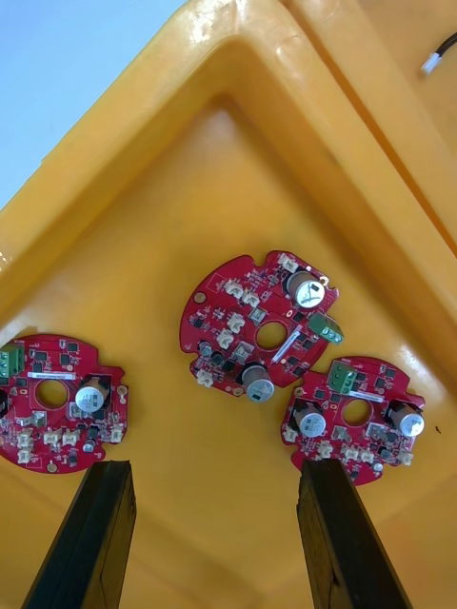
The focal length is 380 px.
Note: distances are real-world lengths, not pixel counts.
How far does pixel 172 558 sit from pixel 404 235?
0.961 ft

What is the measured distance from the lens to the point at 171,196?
198 millimetres

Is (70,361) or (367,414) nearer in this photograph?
(70,361)

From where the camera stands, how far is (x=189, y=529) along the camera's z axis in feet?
0.922

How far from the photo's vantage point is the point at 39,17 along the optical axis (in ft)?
0.559

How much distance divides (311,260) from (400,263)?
0.059 metres

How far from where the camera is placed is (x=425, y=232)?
14.4 cm

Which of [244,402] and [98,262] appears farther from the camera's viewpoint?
[244,402]

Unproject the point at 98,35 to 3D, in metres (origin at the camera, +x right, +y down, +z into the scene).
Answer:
(-0.057, -0.122, 0.174)

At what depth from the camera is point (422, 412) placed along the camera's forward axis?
25.1cm

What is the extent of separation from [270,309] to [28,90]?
0.544ft

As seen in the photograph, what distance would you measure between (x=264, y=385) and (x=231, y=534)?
152 millimetres

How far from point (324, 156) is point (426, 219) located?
46 millimetres

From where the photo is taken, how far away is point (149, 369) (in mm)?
232

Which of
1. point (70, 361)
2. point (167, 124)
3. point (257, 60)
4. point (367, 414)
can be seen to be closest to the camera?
point (257, 60)

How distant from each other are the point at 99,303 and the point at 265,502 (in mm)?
190

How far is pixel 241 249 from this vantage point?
209 mm

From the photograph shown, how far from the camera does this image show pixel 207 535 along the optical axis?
284 millimetres

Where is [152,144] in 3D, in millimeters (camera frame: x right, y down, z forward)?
(-29, -67, 165)

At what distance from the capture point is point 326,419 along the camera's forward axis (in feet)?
0.781

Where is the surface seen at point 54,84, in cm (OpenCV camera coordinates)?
(-8.0, -10.2, 18.0)

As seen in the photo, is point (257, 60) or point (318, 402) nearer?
point (257, 60)

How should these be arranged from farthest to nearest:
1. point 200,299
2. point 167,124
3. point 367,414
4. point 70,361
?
point 367,414
point 70,361
point 200,299
point 167,124
